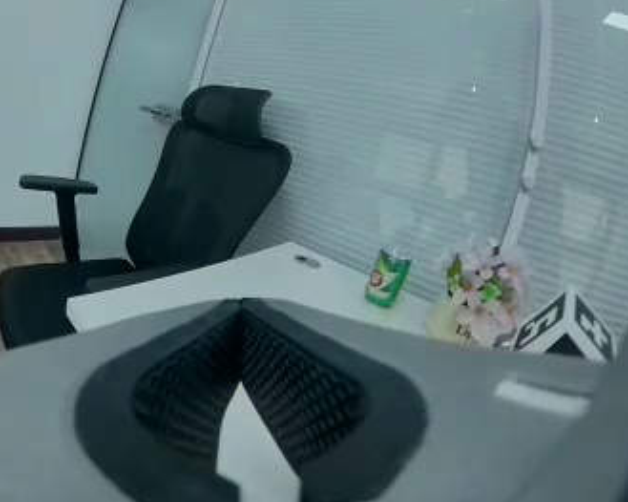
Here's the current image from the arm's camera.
Question: Can you tell how far the point at (x=401, y=126) is from the camera? Answer in a sentence.
Answer: In camera coordinates, the point at (x=401, y=126) has a depth of 0.729 m.

Question: How far does the camera sit from the point at (x=81, y=199)? Answer in a sentence.
Answer: The camera sees the point at (x=81, y=199) at a depth of 1.394 m.

Question: From this vantage point, how far off is the point at (x=180, y=191)? Answer in a sentence.
Answer: From where the picture was taken, the point at (x=180, y=191) is about 0.824 m away.

